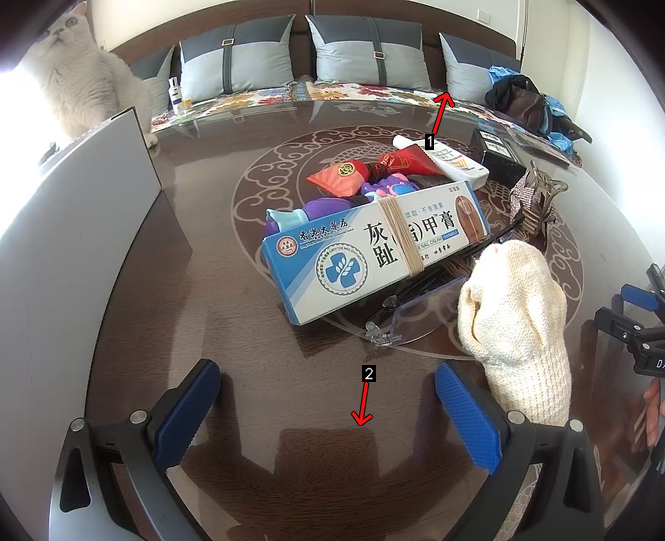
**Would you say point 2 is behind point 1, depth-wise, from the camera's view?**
no

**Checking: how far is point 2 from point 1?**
approx. 148.9 cm

